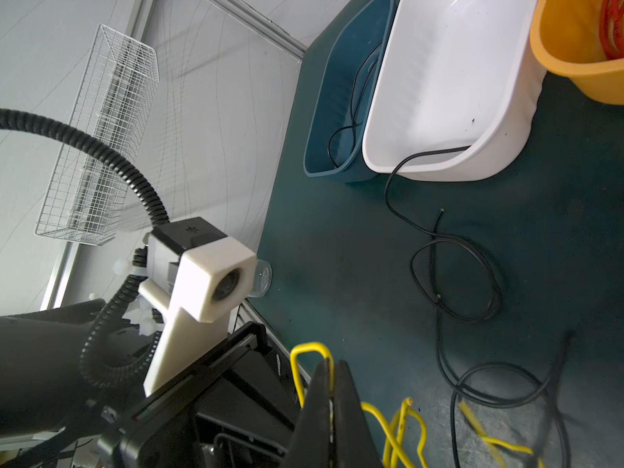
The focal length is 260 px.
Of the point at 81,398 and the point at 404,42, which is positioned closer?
the point at 81,398

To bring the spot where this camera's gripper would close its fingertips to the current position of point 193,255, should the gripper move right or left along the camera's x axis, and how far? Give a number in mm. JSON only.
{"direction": "left", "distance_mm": 61}

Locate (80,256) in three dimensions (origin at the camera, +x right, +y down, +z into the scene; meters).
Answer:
(-0.506, 0.044, 0.625)

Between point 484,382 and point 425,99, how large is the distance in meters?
0.293

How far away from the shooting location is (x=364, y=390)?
0.316 m

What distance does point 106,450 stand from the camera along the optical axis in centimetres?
13.0

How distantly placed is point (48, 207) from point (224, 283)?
686 millimetres

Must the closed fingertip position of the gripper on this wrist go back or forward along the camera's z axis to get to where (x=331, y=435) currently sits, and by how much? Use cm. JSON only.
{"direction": "back", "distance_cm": 2.5}

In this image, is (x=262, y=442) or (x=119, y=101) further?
(x=119, y=101)

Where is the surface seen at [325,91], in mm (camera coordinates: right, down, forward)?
(26, -236, 456)

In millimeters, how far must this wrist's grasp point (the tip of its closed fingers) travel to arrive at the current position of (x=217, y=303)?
69

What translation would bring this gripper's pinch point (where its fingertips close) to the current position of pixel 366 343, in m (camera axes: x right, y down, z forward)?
(0.063, 0.080, 0.232)

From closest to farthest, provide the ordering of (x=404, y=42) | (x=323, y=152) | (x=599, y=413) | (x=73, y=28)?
(x=599, y=413) → (x=404, y=42) → (x=323, y=152) → (x=73, y=28)

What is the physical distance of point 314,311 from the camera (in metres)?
0.443

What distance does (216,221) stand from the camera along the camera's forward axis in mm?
749

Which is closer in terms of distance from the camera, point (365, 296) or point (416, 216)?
point (416, 216)

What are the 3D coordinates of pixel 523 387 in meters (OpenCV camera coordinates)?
(0.154, 0.104, 0.182)

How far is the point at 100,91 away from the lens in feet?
2.009

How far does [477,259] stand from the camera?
0.745 ft

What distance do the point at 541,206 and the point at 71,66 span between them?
2.815ft

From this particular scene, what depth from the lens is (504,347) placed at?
0.646 feet

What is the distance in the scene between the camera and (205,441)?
0.143 m

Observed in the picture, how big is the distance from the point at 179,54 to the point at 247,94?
177mm

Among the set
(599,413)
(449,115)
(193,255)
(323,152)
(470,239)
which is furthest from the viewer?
(323,152)

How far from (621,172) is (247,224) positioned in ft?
2.432

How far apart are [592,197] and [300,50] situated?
84.4cm

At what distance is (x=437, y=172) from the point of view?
225 mm
